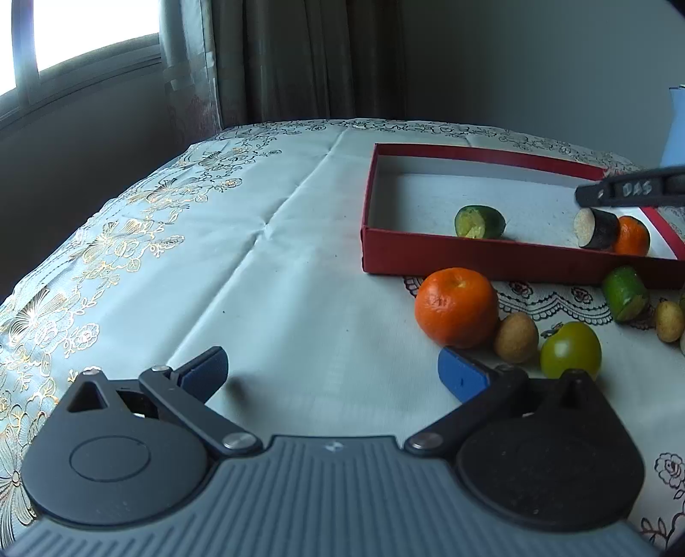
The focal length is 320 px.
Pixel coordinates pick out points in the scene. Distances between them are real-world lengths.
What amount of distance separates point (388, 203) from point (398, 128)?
29.0 centimetres

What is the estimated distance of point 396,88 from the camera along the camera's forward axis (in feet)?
3.695

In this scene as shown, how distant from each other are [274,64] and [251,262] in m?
0.641

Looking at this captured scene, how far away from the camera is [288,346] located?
16.6 cm

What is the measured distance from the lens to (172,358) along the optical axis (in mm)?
161

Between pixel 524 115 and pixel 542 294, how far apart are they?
3.492 ft

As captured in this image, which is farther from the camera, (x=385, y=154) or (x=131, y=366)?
(x=385, y=154)

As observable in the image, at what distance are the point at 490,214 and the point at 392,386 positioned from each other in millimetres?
142

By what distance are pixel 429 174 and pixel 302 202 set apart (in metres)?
0.145

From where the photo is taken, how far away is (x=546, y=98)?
807 mm

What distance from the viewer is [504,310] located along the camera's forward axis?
17.5 centimetres

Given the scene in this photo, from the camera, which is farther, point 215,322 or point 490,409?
point 215,322

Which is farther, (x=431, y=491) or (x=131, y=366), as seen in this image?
(x=131, y=366)

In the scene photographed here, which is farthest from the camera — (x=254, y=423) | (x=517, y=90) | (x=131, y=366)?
(x=517, y=90)

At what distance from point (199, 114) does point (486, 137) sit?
608 mm

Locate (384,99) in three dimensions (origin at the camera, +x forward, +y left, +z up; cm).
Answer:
(111.3, -19.6, 67.7)

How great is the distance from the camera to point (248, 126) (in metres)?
0.608

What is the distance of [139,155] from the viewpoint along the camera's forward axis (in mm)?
659

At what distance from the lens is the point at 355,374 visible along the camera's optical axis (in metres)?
0.151

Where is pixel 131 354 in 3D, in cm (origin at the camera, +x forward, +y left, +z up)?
(16.2, 12.3, -5.0)

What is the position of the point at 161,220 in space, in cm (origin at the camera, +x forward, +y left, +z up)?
(29.7, 18.0, 5.4)

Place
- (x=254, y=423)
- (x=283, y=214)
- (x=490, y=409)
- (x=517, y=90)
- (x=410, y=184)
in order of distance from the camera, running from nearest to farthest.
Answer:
(x=490, y=409) → (x=254, y=423) → (x=283, y=214) → (x=410, y=184) → (x=517, y=90)

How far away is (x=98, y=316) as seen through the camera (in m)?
0.187
